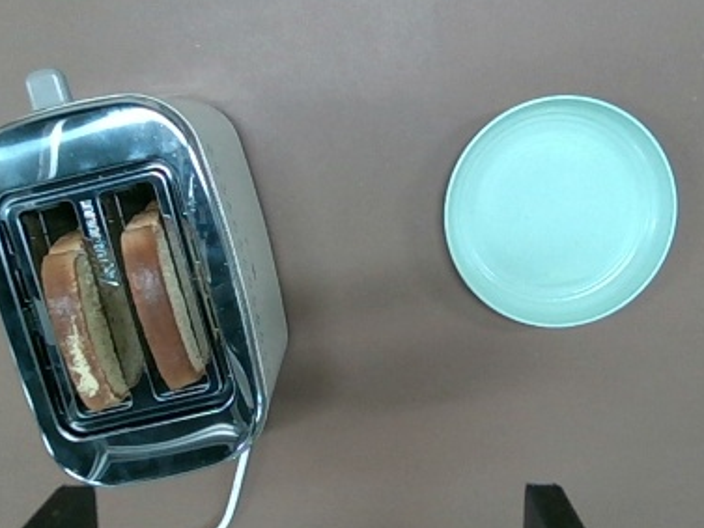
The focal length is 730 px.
From the image, the width of the mint-green plate located at (563,191) is estimated at 0.198 meters.
Of the toaster located at (81,166) and the mint-green plate located at (563,191), the one sitting further away is the mint-green plate.
The slice located at (176,340) and the mint-green plate located at (563,191) sit about 0.363 meters from each other.
